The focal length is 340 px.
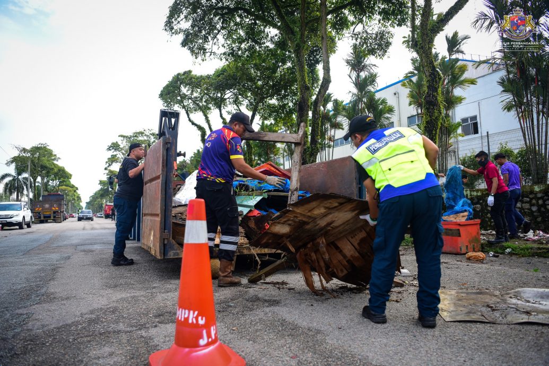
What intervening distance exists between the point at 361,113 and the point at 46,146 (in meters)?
53.3

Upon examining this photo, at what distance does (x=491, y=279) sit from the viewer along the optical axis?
13.1 ft

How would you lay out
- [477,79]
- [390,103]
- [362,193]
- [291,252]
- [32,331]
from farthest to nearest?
[390,103] → [477,79] → [362,193] → [291,252] → [32,331]

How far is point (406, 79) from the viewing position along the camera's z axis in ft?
68.5

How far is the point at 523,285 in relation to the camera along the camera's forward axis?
3637mm

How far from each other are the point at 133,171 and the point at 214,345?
4.03 meters

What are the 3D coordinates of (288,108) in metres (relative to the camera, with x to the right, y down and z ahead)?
(0.85, -4.42, 20.17)

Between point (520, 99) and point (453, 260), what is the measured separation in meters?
8.00

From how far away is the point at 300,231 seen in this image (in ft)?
10.1

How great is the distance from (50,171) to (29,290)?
64.6 meters

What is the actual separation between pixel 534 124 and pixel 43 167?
6408 cm

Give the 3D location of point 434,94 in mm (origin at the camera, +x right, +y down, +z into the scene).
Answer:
(4369, -2423, 9273)

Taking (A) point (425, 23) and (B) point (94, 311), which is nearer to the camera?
(B) point (94, 311)

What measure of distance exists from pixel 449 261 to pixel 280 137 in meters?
3.59

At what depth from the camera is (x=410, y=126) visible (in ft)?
84.3

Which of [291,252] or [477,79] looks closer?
[291,252]

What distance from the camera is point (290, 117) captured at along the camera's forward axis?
795 inches

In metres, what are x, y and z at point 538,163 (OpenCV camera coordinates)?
(7.86, -0.58, 10.13)

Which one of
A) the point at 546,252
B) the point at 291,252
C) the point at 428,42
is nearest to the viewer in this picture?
the point at 291,252

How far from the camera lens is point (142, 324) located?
2.48 metres

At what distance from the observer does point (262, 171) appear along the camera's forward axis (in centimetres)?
519

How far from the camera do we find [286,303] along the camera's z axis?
303 centimetres

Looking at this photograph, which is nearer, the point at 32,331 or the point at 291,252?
the point at 32,331
